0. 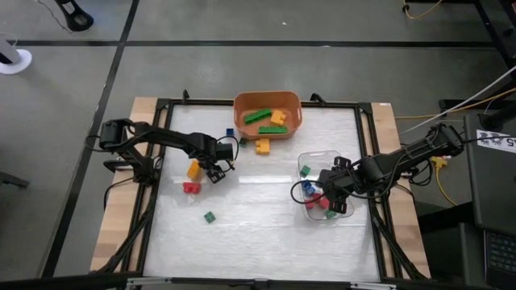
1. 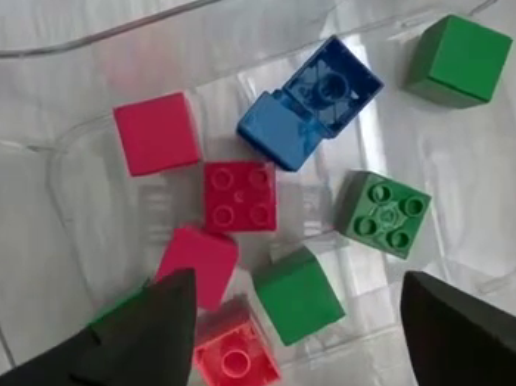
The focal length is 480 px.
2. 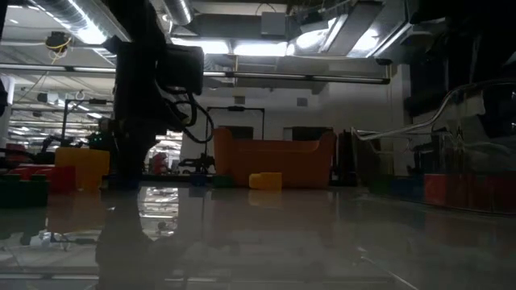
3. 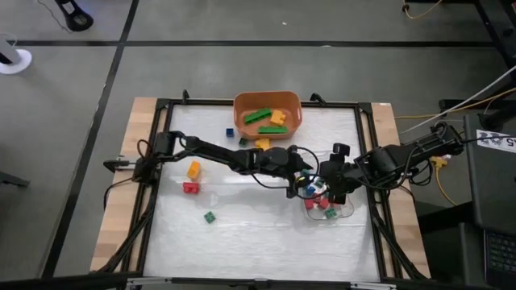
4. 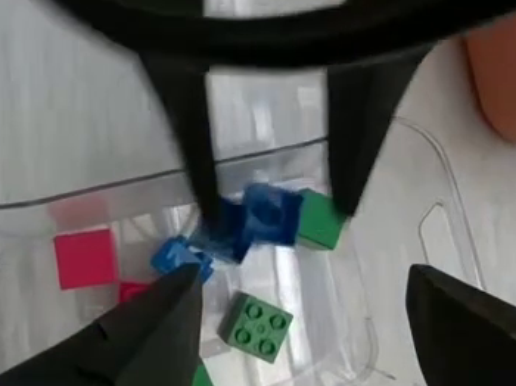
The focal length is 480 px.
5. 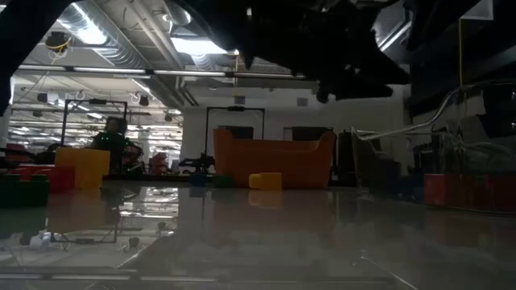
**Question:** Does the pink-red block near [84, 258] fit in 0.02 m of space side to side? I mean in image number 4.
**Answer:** No.

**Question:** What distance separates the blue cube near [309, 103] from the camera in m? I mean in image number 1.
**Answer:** 0.207 m from the camera.

